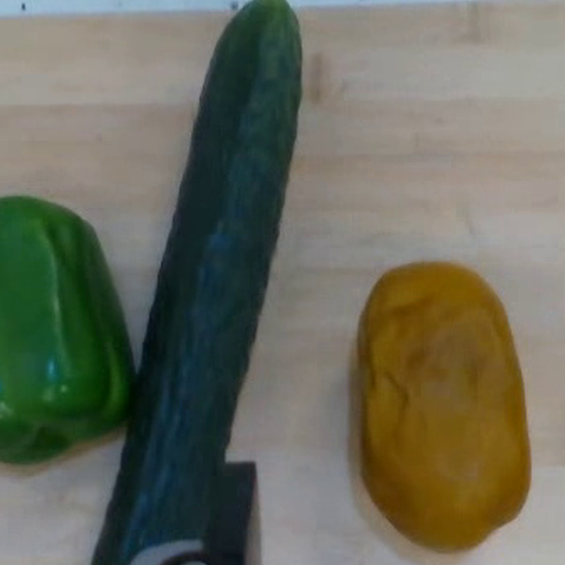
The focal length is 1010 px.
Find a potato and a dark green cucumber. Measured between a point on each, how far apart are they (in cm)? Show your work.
Potato: pixel (445, 425), depth ≈ 30.7 cm
Dark green cucumber: pixel (228, 210), depth ≈ 35.9 cm
Offset in the image plane ≈ 9.8 cm
Depth offset = 35.9 - 30.7 = 5.2 cm
Total distance = √(offset in the image plane² + depth offset²) = √(9.8² + 5.2²) = 11.1 cm
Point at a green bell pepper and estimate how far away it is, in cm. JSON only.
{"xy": [9, 302], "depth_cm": 33.5}
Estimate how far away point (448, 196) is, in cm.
39.2
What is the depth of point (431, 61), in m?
0.414
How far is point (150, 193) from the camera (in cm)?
40.8
